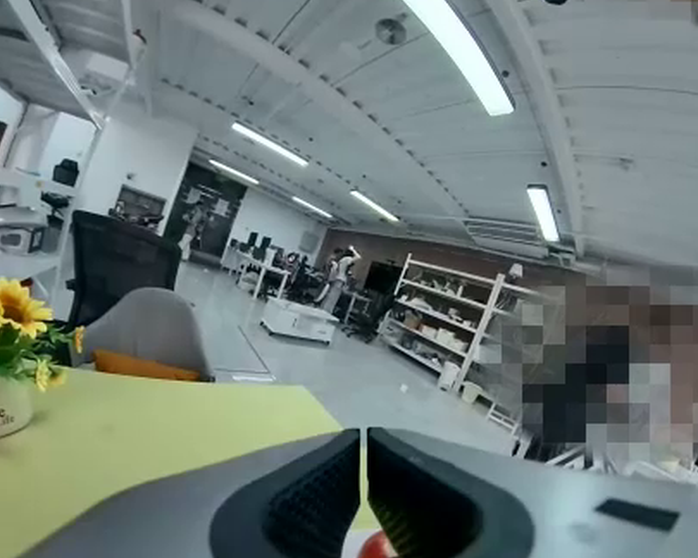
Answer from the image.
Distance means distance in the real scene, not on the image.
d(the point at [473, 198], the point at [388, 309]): 8 feet
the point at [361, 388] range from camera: 9 feet
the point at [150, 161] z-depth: 13 feet
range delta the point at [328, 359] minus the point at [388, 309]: -6 feet
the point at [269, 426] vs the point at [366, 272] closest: the point at [269, 426]
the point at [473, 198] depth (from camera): 13 feet
